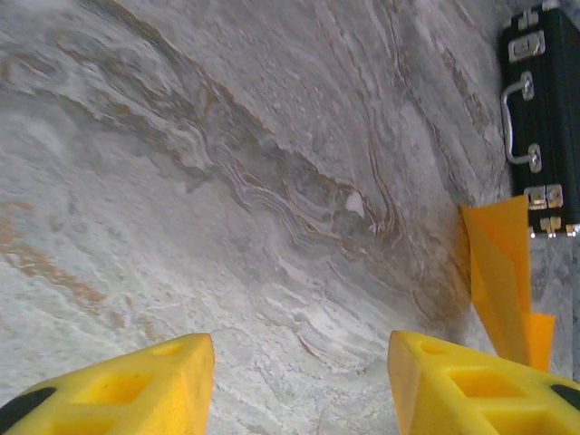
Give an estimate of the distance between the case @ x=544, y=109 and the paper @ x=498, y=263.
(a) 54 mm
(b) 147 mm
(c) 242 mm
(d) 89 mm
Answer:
(c) 242 mm
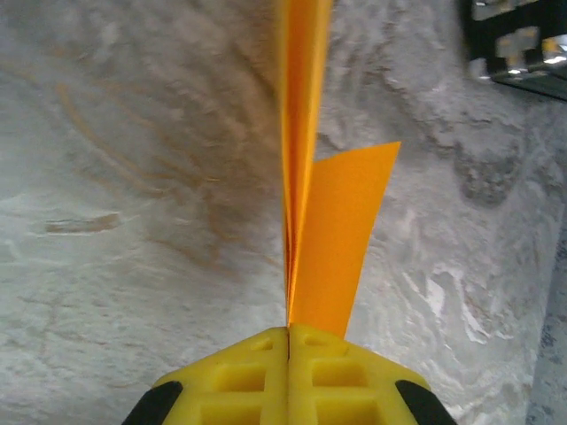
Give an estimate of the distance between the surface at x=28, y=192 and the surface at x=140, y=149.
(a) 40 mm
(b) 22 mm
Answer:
(a) 40 mm
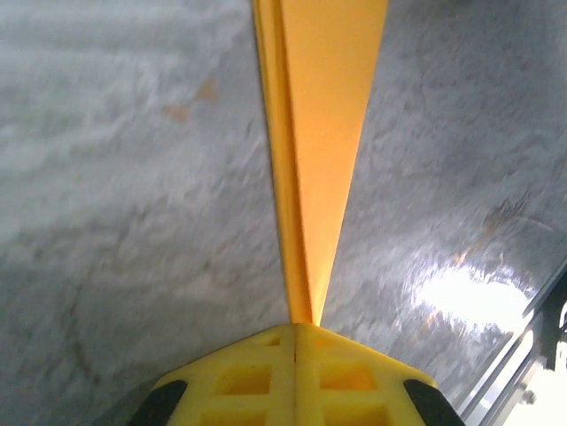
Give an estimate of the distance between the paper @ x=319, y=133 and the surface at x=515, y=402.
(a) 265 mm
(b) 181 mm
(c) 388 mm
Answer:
(a) 265 mm
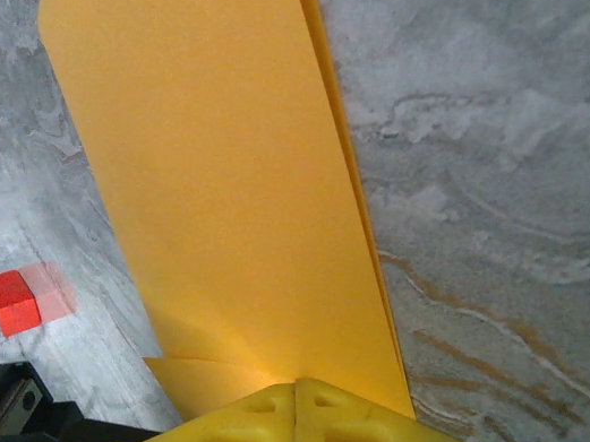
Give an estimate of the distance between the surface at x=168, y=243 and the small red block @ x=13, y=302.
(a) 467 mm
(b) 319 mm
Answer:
(b) 319 mm
